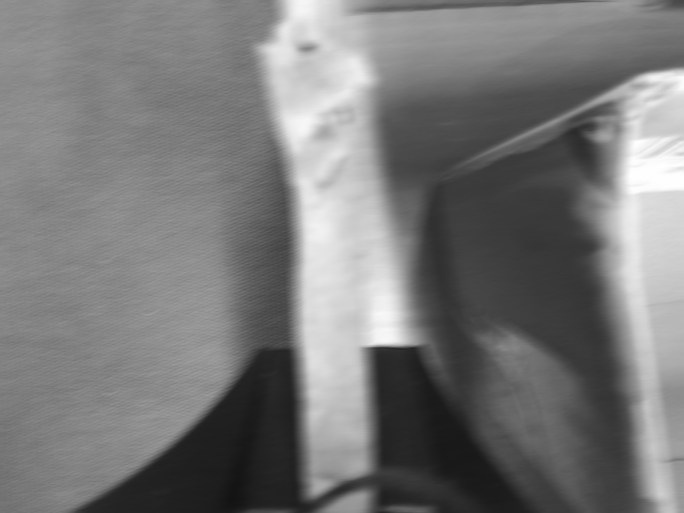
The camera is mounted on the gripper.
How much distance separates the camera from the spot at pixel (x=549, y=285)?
0.119 metres.

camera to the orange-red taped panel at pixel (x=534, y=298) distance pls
0.130 metres.

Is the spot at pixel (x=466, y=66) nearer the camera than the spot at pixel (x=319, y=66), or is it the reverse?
The spot at pixel (x=319, y=66).

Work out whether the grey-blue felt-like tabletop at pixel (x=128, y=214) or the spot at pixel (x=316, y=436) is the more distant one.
The grey-blue felt-like tabletop at pixel (x=128, y=214).

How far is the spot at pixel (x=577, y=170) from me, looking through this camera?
0.101 metres.

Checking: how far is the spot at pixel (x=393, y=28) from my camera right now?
0.248 metres.

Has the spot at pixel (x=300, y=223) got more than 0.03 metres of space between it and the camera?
Yes.

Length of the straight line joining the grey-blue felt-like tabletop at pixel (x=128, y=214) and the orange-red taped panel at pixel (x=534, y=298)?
0.191 metres.

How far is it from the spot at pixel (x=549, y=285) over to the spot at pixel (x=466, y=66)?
0.162 metres.

